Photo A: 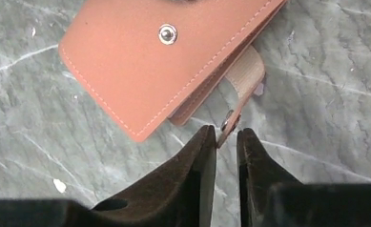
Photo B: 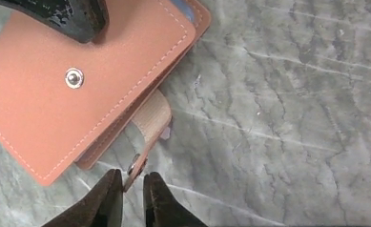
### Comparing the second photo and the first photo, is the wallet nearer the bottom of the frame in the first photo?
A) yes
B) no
B) no

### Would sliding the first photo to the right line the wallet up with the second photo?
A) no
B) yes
A) no

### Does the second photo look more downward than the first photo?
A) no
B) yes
A) no

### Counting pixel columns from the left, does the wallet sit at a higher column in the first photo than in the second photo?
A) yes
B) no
A) yes

